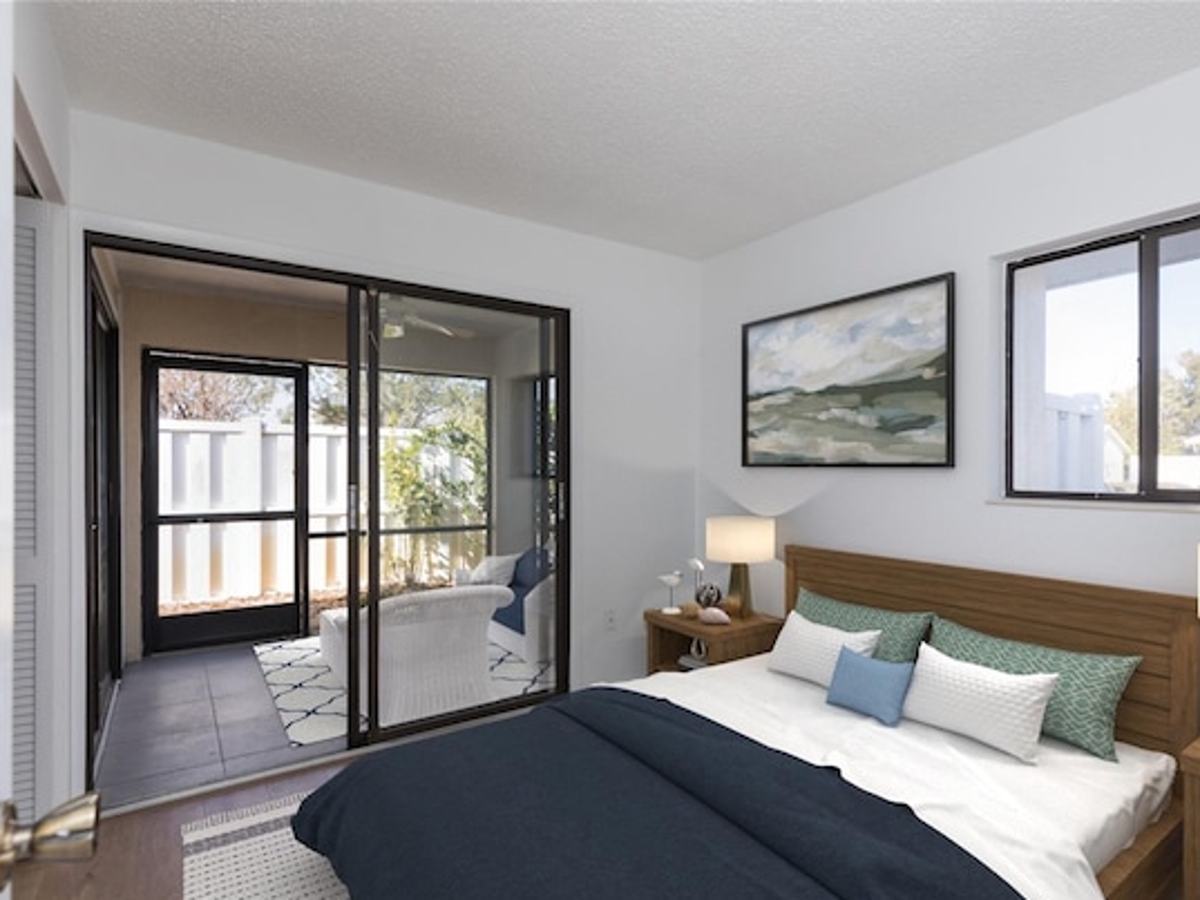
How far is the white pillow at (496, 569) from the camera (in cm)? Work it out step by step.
Opposite edges: (471, 580), (521, 554)
True size: about 30.3 cm
Size in the image = sqrt((521 - 471)^2 + (580 - 554)^2) = 56 px
Focal length: about 710 px
Depth = focal length * true size / size in the image = 710 * 30.3 / 56 = 384.2 cm
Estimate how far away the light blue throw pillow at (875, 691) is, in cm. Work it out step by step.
Opposite edges: (832, 676), (907, 695)
True size: about 28.2 cm
Size in the image = sqrt((907 - 832)^2 + (695 - 676)^2) = 77 px
Depth = focal length * true size / size in the image = 710 * 28.2 / 77 = 260.0 cm
